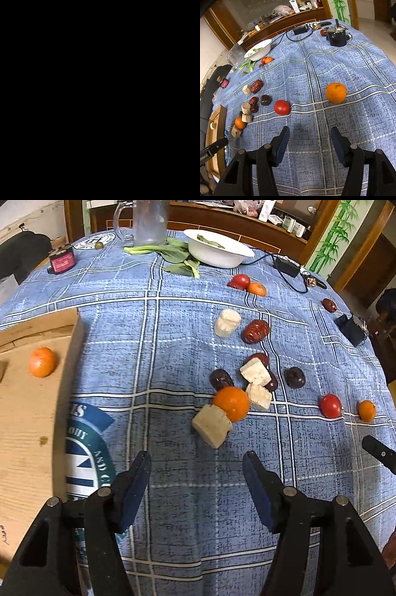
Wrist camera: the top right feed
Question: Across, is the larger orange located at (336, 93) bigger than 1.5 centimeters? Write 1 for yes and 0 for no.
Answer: 1

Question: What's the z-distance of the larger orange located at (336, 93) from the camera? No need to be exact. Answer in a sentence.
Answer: The larger orange located at (336, 93) sits 6 inches from the camera.

